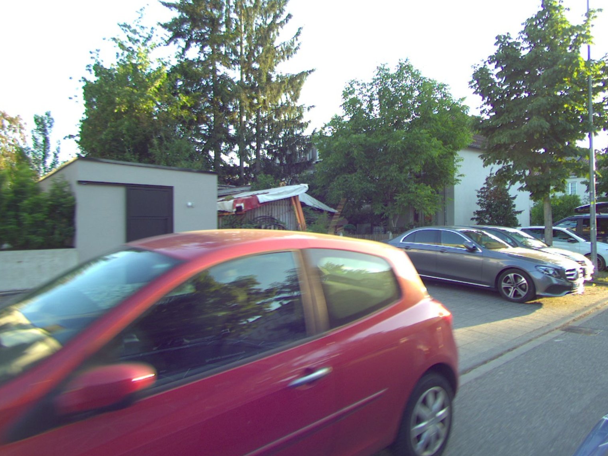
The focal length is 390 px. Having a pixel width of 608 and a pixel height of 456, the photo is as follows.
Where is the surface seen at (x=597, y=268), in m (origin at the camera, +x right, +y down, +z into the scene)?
(8.59, 1.13, 11.72)

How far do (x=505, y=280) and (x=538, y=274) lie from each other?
0.64 metres

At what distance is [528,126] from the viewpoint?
444 inches

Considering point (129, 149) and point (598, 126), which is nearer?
point (598, 126)

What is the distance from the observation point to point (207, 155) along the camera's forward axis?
23049 mm

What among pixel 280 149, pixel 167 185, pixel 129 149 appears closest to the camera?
pixel 167 185

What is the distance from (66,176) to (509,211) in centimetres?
2016

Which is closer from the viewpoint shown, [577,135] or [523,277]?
[523,277]

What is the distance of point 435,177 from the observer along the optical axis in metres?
19.7

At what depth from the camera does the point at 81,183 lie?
8.30 meters

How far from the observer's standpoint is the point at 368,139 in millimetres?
17786

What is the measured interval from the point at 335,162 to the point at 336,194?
6.78 ft

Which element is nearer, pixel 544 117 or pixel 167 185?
pixel 167 185

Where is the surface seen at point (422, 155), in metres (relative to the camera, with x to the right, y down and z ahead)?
(5.12, -3.02, 17.15)

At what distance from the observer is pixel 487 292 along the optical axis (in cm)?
873

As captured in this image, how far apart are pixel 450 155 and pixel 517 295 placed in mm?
13742

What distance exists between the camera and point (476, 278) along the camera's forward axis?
871 cm

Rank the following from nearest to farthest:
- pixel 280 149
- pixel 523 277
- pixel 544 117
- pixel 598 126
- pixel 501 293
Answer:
pixel 523 277
pixel 501 293
pixel 544 117
pixel 598 126
pixel 280 149

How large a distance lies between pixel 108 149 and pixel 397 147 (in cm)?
1391

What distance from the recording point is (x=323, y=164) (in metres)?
19.8

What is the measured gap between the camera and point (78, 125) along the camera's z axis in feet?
70.5

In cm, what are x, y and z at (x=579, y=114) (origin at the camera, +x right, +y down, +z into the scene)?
(862, -342, 1243)

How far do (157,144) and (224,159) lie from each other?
379 inches
